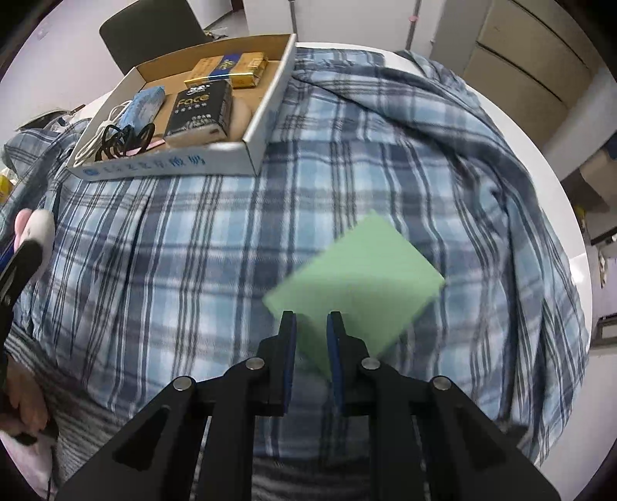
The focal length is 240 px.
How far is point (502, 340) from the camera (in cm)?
12.2
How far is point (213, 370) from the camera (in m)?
0.130
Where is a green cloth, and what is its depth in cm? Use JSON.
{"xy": [371, 275], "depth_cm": 14.0}
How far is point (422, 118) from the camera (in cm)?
15.3
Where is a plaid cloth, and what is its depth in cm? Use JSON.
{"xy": [159, 275], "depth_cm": 14.9}
